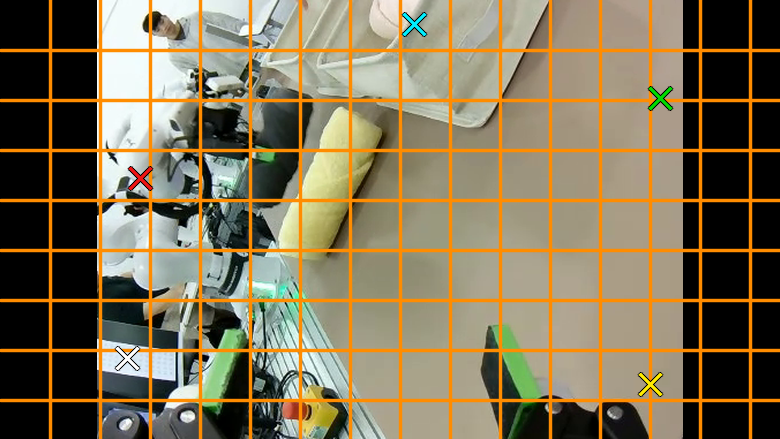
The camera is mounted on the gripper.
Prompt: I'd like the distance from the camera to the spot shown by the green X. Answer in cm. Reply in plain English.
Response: The depth of the spot shown by the green X is 26.5 cm.

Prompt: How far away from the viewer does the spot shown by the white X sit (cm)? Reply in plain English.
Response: The spot shown by the white X is at a depth of 110.4 cm.

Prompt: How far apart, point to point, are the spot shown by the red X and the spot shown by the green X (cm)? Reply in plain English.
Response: As the crow flies, the spot shown by the red X to the spot shown by the green X is 76.0 cm.

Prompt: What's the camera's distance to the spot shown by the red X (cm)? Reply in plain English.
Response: In this image, the depth of the spot shown by the red X is roughly 65.2 cm.

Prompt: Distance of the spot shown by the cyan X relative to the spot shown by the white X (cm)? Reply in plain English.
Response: The direct distance between the spot shown by the white X and the spot shown by the cyan X works out to 130.7 cm.

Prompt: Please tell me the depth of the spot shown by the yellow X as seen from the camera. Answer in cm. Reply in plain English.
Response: Looking through the camera, the spot shown by the yellow X is about 21.5 cm away.

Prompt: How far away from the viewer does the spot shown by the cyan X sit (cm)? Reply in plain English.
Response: Looking through the camera, the spot shown by the cyan X is about 34.2 cm away.

